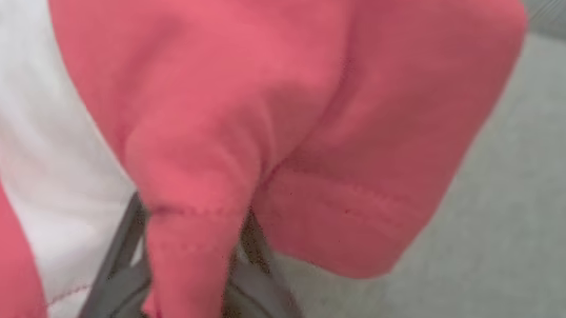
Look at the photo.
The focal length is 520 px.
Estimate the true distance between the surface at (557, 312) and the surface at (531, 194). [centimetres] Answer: It's about 4.6 centimetres.
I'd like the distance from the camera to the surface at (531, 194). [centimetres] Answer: Depth: 19.9 centimetres.
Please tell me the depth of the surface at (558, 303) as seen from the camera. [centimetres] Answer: 17.0 centimetres or so.
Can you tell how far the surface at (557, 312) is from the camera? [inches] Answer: About 6.6 inches.
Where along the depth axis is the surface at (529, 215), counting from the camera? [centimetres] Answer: That's 19.2 centimetres.
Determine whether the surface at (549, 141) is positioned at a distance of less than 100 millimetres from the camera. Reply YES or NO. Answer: NO.
